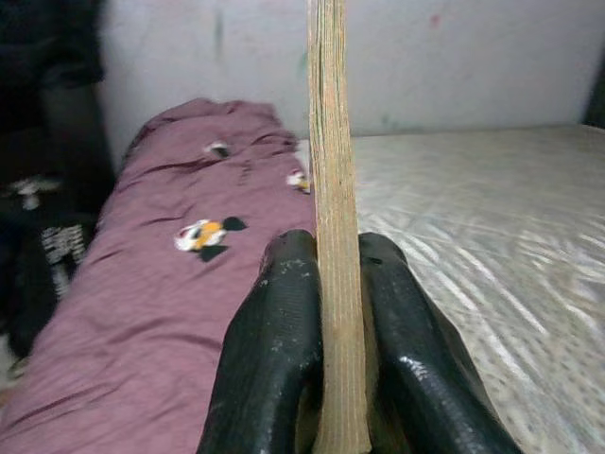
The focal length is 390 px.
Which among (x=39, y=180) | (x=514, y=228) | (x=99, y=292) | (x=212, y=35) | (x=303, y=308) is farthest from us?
(x=212, y=35)

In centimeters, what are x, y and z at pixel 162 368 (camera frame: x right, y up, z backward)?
(-16.7, -16.5, -44.5)

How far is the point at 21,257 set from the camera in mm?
992

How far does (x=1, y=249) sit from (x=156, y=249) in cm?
60.0

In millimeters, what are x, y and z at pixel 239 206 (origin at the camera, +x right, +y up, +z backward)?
(-141, 43, -825)

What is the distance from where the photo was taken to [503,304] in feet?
1.877

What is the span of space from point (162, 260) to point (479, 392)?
662 millimetres

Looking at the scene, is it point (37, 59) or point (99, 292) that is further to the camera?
point (37, 59)

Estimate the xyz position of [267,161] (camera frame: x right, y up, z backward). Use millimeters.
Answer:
(-106, 179, -1054)

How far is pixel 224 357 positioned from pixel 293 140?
1.190 m

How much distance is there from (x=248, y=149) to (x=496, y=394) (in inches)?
34.44

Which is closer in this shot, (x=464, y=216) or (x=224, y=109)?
(x=464, y=216)

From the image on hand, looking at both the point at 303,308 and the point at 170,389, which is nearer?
the point at 303,308

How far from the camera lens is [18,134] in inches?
35.48

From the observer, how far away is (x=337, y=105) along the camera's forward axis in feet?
0.304

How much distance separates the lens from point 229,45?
123.6 centimetres

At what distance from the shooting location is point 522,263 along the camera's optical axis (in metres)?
0.670

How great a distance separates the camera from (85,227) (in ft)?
3.282

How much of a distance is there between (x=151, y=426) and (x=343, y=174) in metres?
0.396

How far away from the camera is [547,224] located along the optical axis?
79.5cm

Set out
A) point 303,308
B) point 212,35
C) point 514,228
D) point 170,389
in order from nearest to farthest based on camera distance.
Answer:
point 303,308
point 170,389
point 514,228
point 212,35

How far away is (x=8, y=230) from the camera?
0.983 m

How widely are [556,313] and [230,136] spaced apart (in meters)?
0.921
